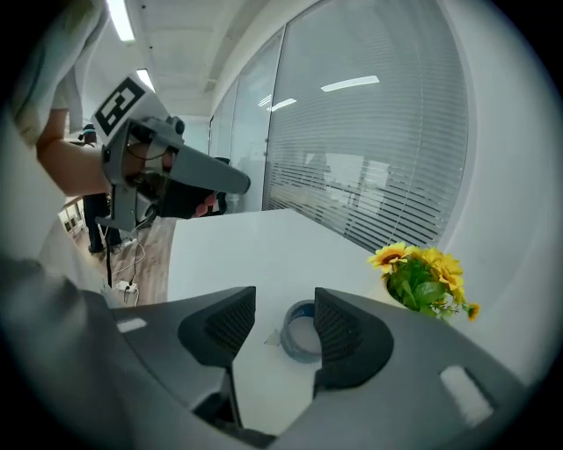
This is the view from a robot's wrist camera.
Does the tape seen at (303,330) lie farther from the camera than point (244,152)?
No
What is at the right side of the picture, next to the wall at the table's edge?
Yellow artificial-looking flowers with green leaves
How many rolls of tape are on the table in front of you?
One
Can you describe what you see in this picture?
A gripper's two black ribbed fingers reach toward a roll of tape on a white table, with yellow flowers to the right, a glass partition with blinds behind, and a person holding another gripper device on the left.
